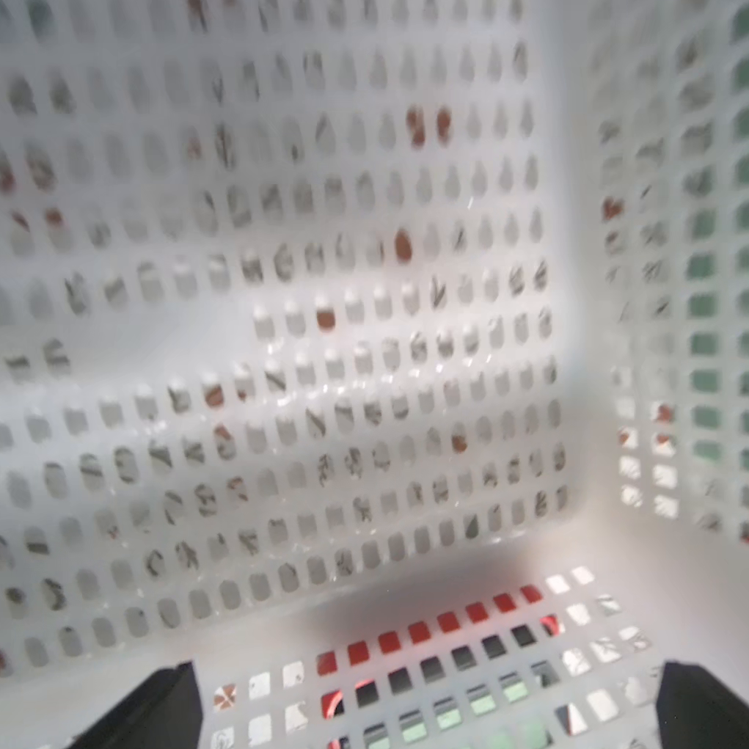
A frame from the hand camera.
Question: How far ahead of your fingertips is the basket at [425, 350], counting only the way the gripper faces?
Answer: ~0.092 m

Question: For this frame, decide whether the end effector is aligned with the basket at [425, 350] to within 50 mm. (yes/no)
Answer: Yes

